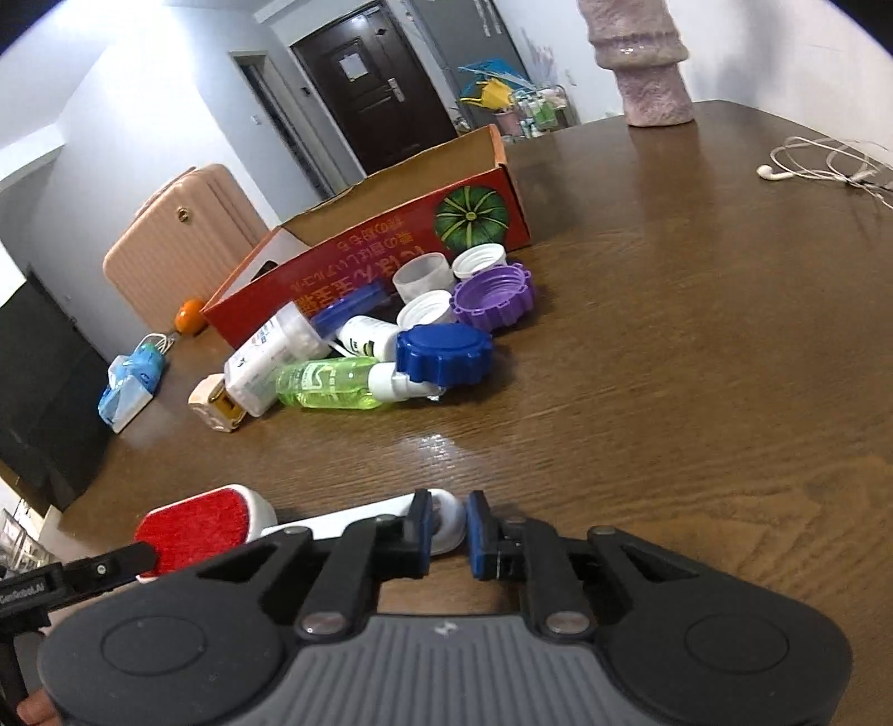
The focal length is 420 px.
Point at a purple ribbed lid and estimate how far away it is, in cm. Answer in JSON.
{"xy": [509, 296], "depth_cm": 25.5}
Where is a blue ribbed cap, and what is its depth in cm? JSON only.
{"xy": [451, 354], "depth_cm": 20.5}
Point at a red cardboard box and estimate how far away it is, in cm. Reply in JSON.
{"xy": [451, 197], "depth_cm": 28.4}
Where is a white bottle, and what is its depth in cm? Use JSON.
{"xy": [286, 339], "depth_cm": 29.3}
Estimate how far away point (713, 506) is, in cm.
13.1
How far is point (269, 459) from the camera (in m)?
0.269
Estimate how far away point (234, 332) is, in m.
0.391
